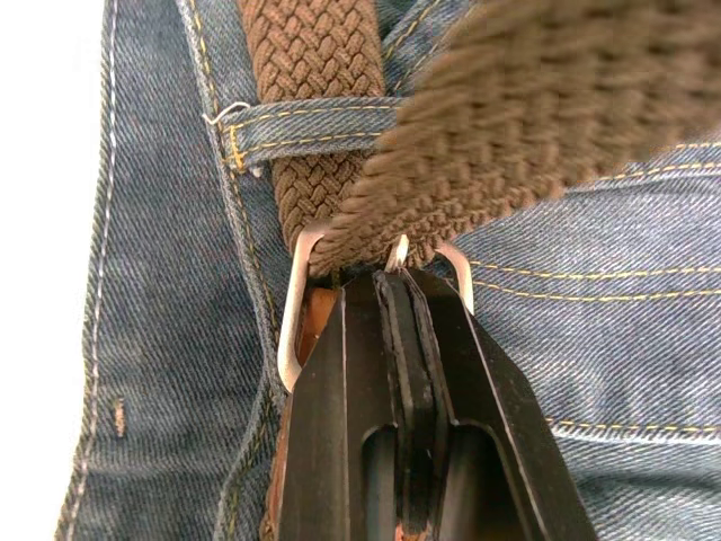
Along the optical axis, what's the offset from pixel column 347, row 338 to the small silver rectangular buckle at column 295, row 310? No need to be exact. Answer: 25 millimetres more distance.
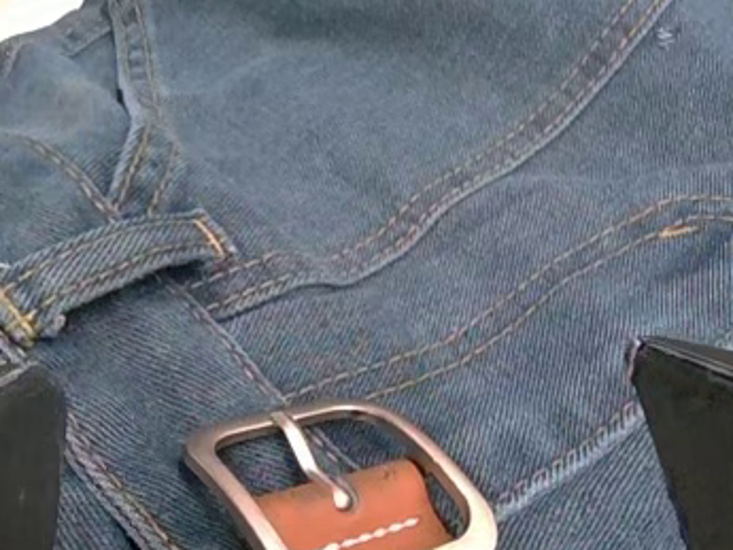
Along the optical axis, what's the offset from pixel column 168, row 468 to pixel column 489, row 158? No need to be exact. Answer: 78 millimetres more distance.
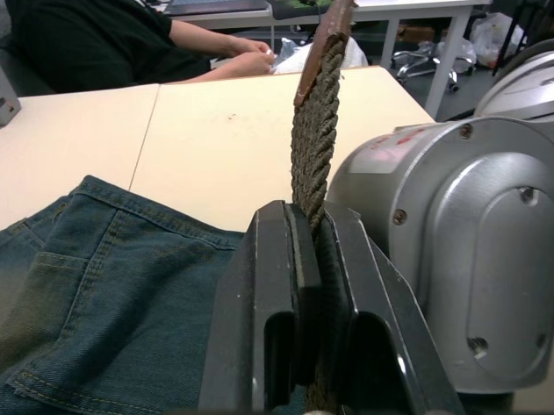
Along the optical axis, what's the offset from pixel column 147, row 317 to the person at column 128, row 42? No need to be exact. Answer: 566 millimetres more distance.
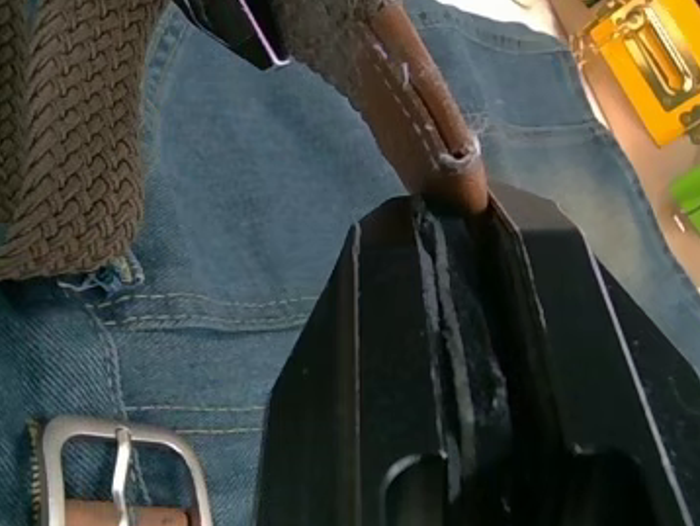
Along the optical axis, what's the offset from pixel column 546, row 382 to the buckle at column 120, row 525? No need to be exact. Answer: 111 millimetres more distance.
